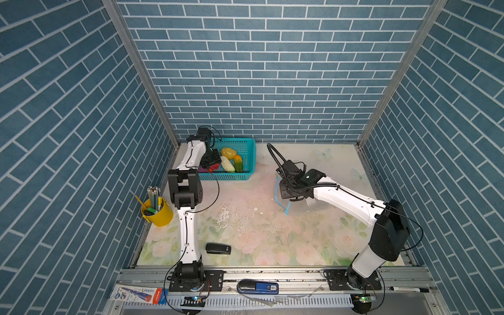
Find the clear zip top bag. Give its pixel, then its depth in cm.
(291, 206), 81.1 cm
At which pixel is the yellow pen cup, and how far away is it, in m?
(164, 217), 0.823 m
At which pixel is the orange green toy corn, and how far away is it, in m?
(237, 161), 1.080 m
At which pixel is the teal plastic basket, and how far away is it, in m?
(246, 147), 1.144 m
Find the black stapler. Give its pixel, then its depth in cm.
(211, 248), 79.9 cm
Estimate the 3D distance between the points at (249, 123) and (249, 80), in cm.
26.8
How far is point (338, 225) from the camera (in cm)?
90.5
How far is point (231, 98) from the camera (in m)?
1.02
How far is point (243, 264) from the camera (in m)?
0.80
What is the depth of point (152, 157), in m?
1.01
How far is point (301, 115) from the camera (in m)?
1.10
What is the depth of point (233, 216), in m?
0.93
